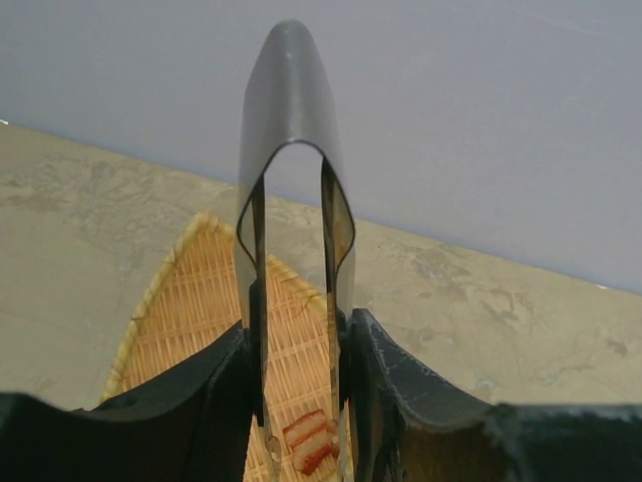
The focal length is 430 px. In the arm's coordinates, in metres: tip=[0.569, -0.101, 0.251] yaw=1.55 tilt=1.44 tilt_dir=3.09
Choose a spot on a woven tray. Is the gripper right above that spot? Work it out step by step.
Woven tray: pixel (189, 308)
Spot straight below the gripper: (267, 431)
Gap right in the image ≈ -0.072 m
Gap up in the image ≈ 0.090 m
Image right, in the arm's axes = (cos(yaw), sin(yaw)) = (cos(1.55), sin(1.55)) = (0.021, 1.000)
Image up, in the arm's axes = (-sin(yaw), cos(yaw)) = (-1.000, 0.021)
Move = gap right × image right + gap up × image up = -0.072 × (0.021, 1.000) + 0.090 × (-1.000, 0.021) = (-0.092, -0.070) m
Goal = tip + move = (0.569, -0.101) + (-0.092, -0.070) = (0.477, -0.171) m
Length of the move = √((-0.092)² + (-0.070)²) = 0.116 m
Lined up (within 0.02 m)? 0.116 ≥ 0.02, so no
